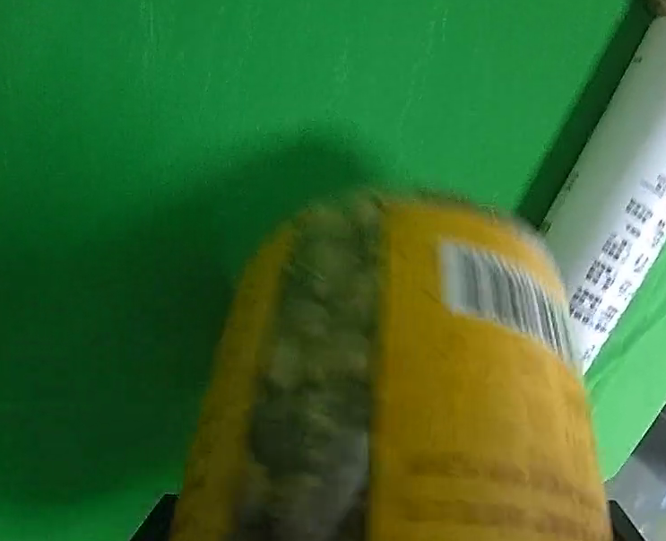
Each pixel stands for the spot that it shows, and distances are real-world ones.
As the crow flies, pixel (181, 109) to pixel (394, 42) is 4.9 centimeters.
As the crow flies, pixel (630, 185) to pixel (7, 288) is 16.4 centimeters.
As the crow flies, pixel (127, 8) to pixel (41, 81) is 2.0 centimeters.
Along the camera's viewing axis, pixel (181, 109) is 10.2 centimeters out.
